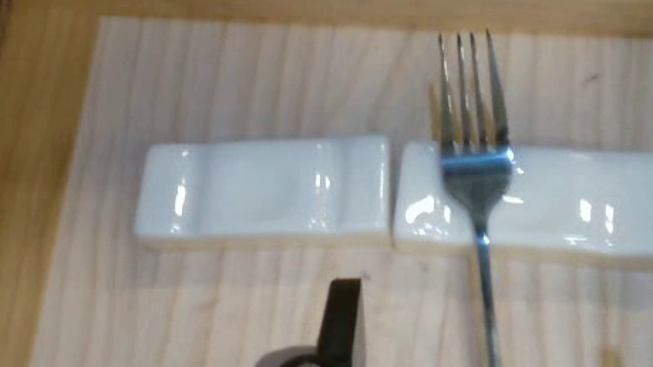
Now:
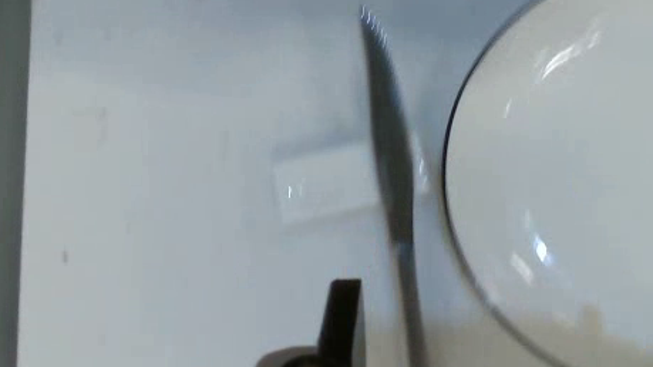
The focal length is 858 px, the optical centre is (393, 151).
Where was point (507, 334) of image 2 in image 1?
out of view
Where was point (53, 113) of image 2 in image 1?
out of view
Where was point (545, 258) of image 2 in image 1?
out of view
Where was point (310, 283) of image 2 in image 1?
out of view
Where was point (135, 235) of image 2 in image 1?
out of view
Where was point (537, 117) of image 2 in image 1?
out of view
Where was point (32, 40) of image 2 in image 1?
out of view
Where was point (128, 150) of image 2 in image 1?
out of view
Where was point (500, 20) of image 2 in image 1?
out of view
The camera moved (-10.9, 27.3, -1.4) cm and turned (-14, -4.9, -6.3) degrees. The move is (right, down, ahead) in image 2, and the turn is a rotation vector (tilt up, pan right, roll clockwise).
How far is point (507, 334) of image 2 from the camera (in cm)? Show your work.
Same point in image 1: out of view, so can't triangulate
Depth ≈ 39.1 cm
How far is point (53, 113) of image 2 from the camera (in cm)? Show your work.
Same point in image 1: out of view, so can't triangulate
Depth ≈ 45.4 cm
